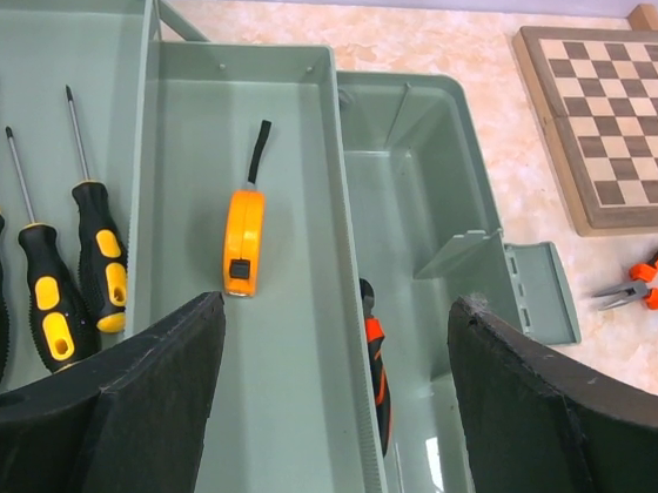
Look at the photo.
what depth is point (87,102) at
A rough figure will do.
0.31 m
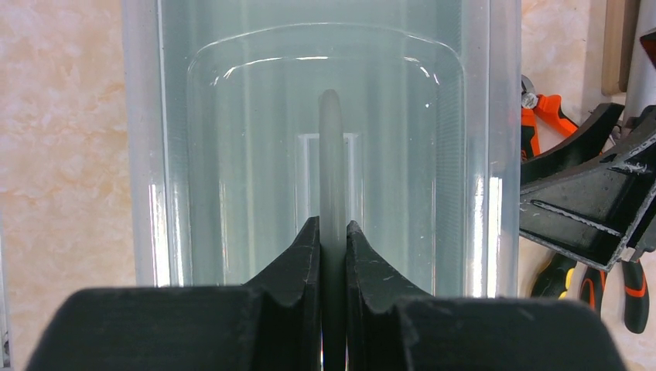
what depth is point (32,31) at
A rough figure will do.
0.35 m
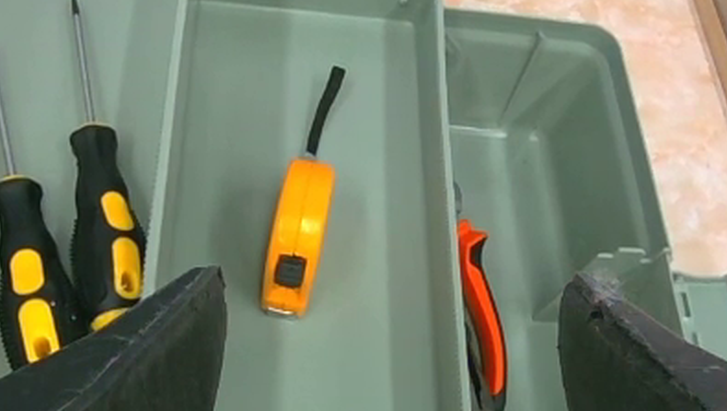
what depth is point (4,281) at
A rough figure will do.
0.27 m
